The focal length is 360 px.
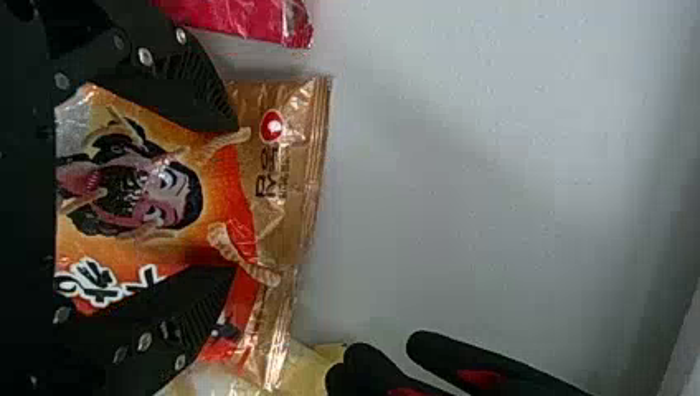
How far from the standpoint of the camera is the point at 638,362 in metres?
0.14

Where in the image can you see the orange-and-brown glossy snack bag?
[182,207]

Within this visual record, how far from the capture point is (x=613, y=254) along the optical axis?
0.443 feet

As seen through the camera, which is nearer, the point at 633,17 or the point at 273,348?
the point at 633,17

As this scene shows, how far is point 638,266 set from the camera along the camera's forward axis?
13.2 centimetres

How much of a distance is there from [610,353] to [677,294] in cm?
3.5

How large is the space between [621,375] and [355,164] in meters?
0.14

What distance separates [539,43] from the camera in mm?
129

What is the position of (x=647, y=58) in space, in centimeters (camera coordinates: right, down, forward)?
(9.6, -4.5, 11.7)

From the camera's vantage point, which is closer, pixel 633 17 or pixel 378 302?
pixel 633 17

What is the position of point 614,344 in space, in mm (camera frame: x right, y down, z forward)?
(104, 59, 143)

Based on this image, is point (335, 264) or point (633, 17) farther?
point (335, 264)

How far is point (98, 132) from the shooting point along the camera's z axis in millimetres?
156

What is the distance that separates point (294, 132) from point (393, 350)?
125 millimetres

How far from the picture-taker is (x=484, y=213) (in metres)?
0.15

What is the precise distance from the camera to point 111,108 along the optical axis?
0.516ft

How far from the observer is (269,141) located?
174 mm

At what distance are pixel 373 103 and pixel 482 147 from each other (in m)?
0.05
